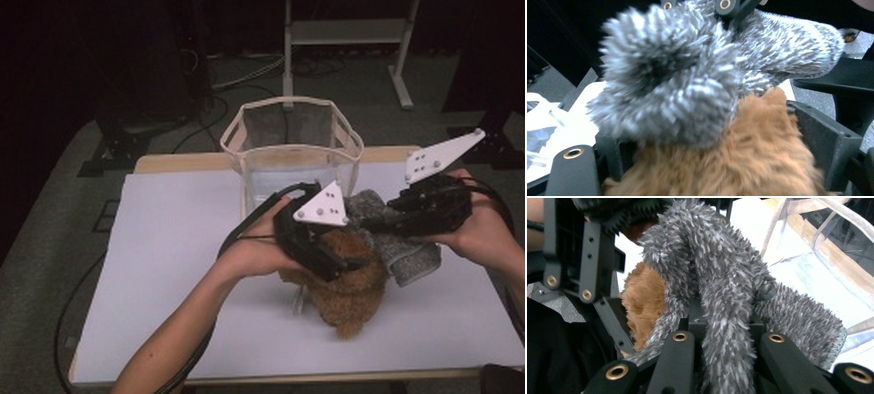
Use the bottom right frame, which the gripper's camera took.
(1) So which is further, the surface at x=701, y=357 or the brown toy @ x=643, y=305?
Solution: the brown toy @ x=643, y=305
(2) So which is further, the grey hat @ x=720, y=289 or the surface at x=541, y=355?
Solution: the surface at x=541, y=355
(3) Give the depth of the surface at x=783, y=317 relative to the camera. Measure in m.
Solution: approx. 0.098 m
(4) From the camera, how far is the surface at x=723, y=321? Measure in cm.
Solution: approx. 7.1 cm
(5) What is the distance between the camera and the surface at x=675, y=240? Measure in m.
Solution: approx. 0.083 m
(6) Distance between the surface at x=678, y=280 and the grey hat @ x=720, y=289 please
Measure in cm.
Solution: approx. 2.3 cm
